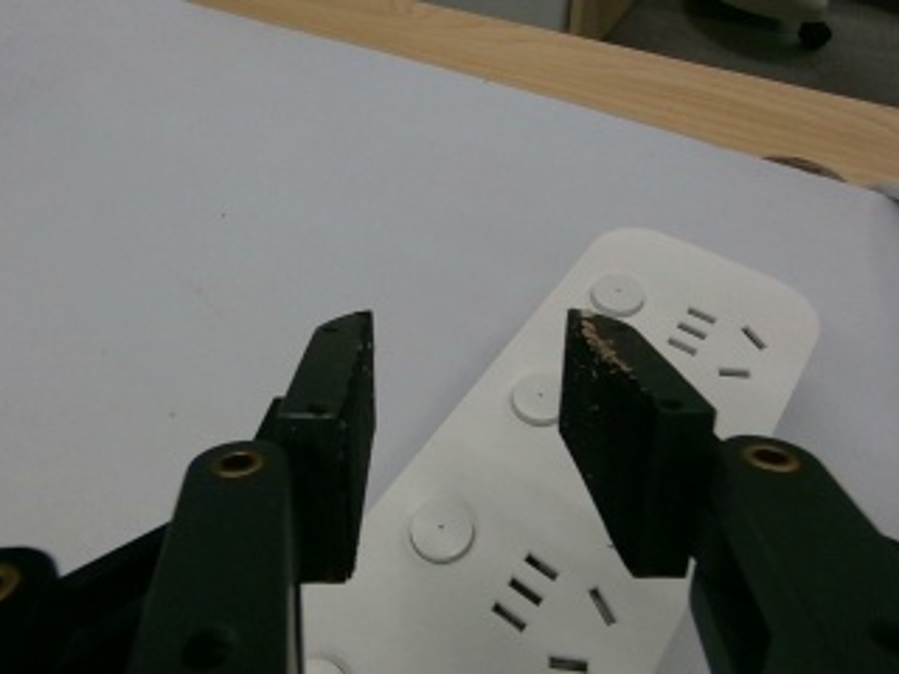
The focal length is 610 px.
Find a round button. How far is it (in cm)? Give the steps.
Position in the image: (442, 520)
Edge pixels: (411, 532), (473, 532)
Apparent span = 473 - 411 = 62 px
Actual span ~ 1.4 cm
Distance from the camera = focal length * actual span / apparent span = 610 * 1.4 / 62 = 13.8 cm
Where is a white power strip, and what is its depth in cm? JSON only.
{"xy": [490, 588], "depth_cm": 13.1}
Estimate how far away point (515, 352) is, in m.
0.169
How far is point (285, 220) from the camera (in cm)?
25.8
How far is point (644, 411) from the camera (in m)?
0.077
